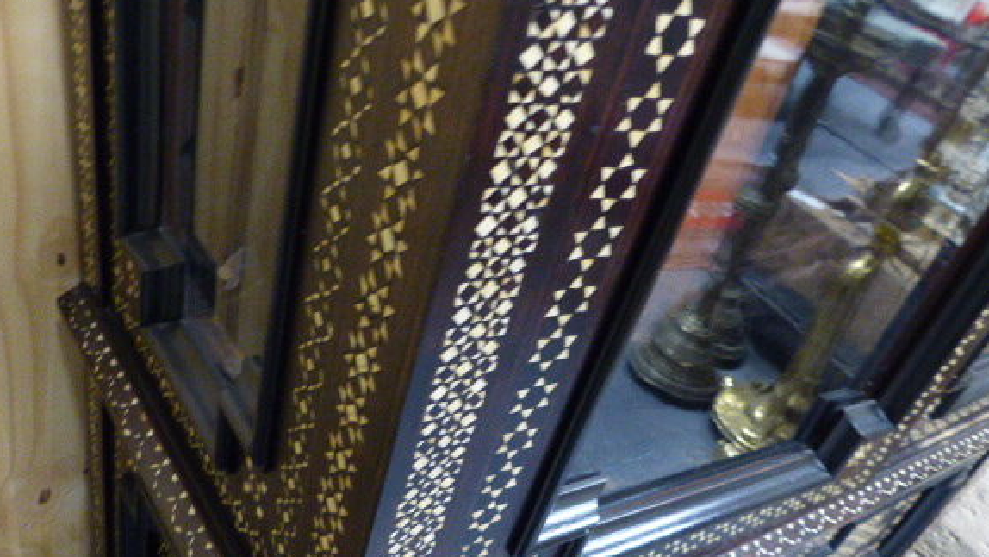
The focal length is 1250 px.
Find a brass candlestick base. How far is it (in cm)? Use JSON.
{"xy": [693, 349], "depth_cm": 132.8}
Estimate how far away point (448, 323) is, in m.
0.900
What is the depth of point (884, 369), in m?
1.452
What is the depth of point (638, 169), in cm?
90.4
